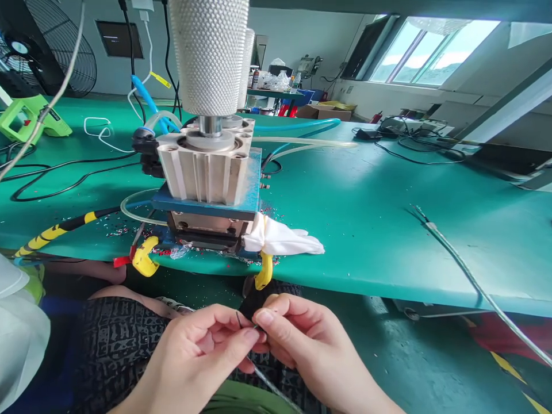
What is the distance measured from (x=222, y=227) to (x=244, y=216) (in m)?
0.055

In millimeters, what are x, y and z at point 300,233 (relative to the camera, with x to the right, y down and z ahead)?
(38, 59, 320)

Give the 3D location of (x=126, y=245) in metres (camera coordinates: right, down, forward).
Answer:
(-0.247, 0.087, 0.253)

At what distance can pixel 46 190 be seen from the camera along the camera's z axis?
26.5 centimetres

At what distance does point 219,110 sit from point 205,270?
0.820 feet

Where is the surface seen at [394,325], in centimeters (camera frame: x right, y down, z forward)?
(56.9, 78.8, 109.2)

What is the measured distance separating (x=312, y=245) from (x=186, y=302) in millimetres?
903

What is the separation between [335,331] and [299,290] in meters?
0.334

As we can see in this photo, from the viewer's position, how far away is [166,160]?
9.4 centimetres

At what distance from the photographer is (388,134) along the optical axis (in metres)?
1.020

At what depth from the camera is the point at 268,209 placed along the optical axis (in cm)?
33.7

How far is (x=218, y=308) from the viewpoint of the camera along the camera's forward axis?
182 millimetres

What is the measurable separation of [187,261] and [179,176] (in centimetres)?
19.4

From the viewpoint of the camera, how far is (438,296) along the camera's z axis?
310 millimetres

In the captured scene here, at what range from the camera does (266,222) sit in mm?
220

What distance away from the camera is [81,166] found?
0.329m

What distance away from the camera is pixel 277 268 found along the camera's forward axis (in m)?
0.261
